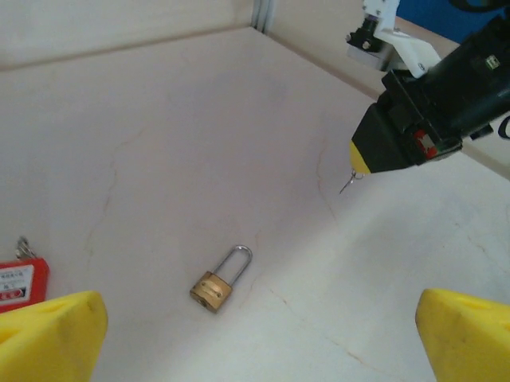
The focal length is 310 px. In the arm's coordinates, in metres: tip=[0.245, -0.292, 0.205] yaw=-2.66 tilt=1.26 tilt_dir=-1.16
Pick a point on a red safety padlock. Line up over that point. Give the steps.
Red safety padlock: at (24, 276)
Where the gripper would land: below the image
Error right in the image ≈ -0.162 m
Error up in the image ≈ 0.088 m
Image right, in the arm's axes = (cos(yaw), sin(yaw)) = (cos(-2.66), sin(-2.66)) = (-0.886, -0.463)
Image up, in the arm's axes = (-sin(yaw), cos(yaw)) = (0.463, -0.886)
Move = error right · image right + error up · image up = -0.162 · (-0.886, -0.463) + 0.088 · (0.463, -0.886) = (0.184, -0.003) m
Target = tip + move = (0.245, -0.292) + (0.184, -0.003) = (0.429, -0.295) m
Length of the move = √(0.184² + (-0.003)²) = 0.184 m
Lined up to begin with (within 0.02 m)? 0.184 ≥ 0.02, so no
